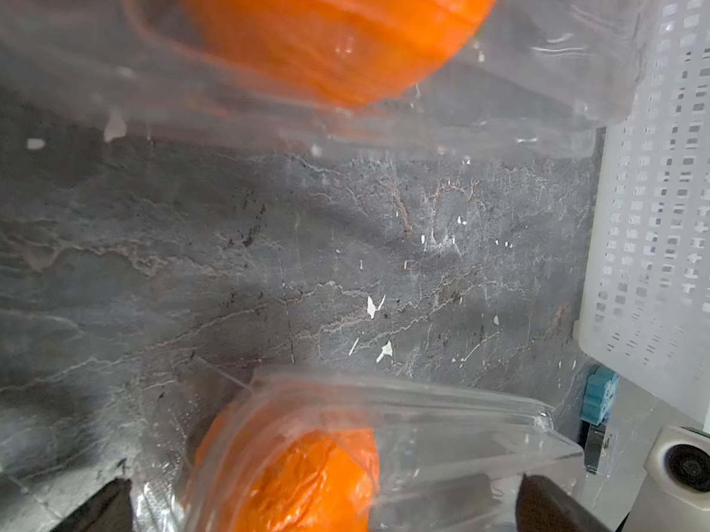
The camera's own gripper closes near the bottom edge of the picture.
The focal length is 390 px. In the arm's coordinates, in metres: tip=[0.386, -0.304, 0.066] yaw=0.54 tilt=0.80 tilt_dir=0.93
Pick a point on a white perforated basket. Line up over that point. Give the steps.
White perforated basket: pixel (695, 156)
Spot straight below the gripper: (322, 501)
Offset right in the picture ≈ 0.317 m
Offset up in the picture ≈ 0.095 m
Picture right, in the arm's axes = (cos(yaw), sin(yaw)) = (cos(0.54), sin(0.54)) = (0.858, 0.514)
Picture up, in the arm's axes = (-sin(yaw), cos(yaw)) = (-0.514, 0.858)
Move = offset right × picture right + offset up × picture up = 0.317 × (0.858, 0.514) + 0.095 × (-0.514, 0.858) = (0.223, 0.244) m
Goal = tip + move = (0.386, -0.304) + (0.223, 0.244) = (0.609, -0.060) m
Length of the move = √(0.223² + 0.244²) = 0.331 m
Lined up before the move (within 0.02 m)? 0.331 ≥ 0.02, so no
